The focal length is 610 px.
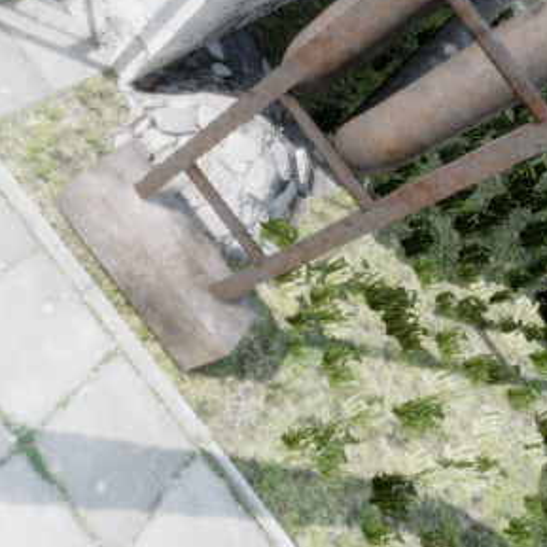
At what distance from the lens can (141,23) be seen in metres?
5.13

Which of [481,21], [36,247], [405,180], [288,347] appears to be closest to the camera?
[481,21]

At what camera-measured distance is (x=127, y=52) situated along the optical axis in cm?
538

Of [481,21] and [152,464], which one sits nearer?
[481,21]

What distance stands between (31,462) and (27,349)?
2.39 ft

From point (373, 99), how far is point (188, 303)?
3.29m

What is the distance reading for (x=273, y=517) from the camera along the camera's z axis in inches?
201

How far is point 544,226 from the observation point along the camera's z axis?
10636 millimetres

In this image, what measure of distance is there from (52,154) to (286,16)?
4.63 m

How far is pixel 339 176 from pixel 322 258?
3.17 m

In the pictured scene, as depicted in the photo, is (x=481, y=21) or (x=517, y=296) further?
(x=517, y=296)

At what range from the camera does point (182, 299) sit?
4592 mm

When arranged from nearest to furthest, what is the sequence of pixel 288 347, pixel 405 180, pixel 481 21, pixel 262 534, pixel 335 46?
pixel 481 21, pixel 335 46, pixel 262 534, pixel 288 347, pixel 405 180

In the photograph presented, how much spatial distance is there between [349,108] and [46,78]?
452 cm

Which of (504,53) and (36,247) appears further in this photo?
(36,247)

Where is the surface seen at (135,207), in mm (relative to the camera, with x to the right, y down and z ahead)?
(-1069, -529, 4513)

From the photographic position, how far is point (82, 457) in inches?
170

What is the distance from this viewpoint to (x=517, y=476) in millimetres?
7884

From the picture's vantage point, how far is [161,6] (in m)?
4.93

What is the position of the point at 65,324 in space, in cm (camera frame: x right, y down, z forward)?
(-157, 35, 450)

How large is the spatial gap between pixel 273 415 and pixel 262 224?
1.79 m

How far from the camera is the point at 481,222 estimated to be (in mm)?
9401

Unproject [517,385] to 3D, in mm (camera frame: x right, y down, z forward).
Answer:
(3093, 1324, 8640)
